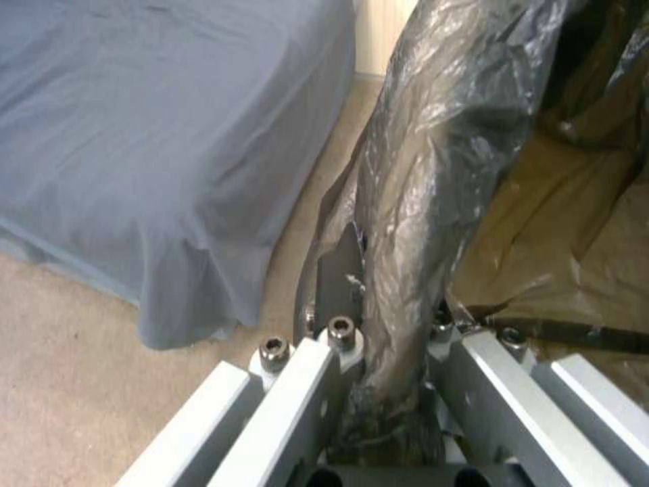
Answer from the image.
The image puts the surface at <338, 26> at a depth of 27.3 inches.
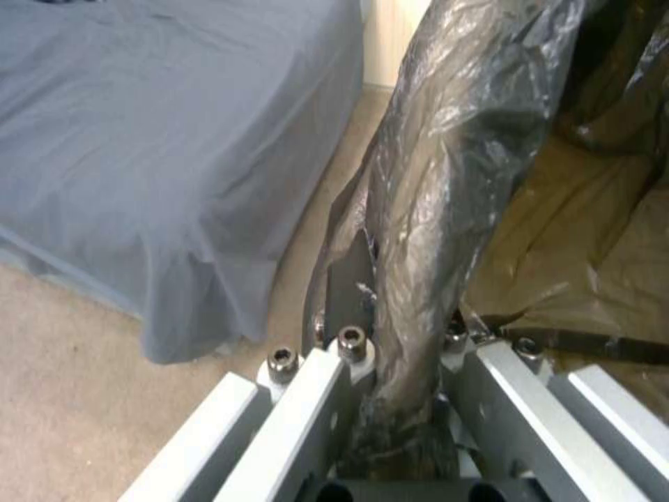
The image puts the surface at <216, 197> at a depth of 16.2 inches.
